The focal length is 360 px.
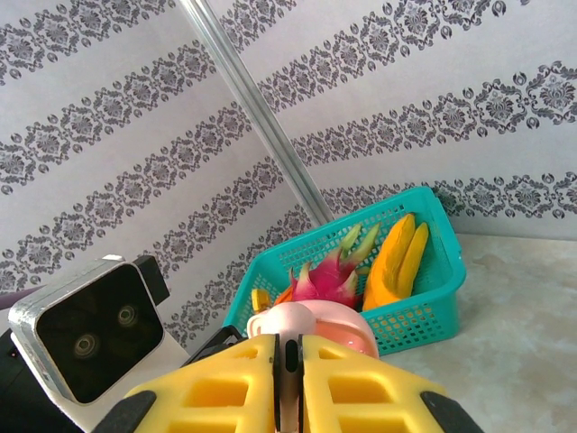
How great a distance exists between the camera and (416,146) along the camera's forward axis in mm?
552

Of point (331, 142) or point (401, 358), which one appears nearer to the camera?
point (401, 358)

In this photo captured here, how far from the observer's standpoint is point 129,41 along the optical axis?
0.631 m

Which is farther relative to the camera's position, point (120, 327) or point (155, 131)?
point (155, 131)

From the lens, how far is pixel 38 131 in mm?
563

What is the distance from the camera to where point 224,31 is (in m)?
0.698

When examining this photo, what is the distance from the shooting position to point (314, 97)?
64.4 cm

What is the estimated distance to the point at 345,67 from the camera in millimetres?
551

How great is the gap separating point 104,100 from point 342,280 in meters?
0.508

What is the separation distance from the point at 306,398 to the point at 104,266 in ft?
0.360

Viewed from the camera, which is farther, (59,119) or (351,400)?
(59,119)

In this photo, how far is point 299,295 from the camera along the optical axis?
0.520 metres

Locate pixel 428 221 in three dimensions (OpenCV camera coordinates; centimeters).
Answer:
(22.5, 0.2, 57.0)

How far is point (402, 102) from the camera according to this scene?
0.521 metres

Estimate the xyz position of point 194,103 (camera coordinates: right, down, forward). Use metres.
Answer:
(-0.187, -0.231, 0.699)

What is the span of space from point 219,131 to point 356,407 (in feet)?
2.364

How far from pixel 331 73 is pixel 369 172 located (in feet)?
0.636

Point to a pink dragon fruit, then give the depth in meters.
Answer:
[329,275], 0.534 meters
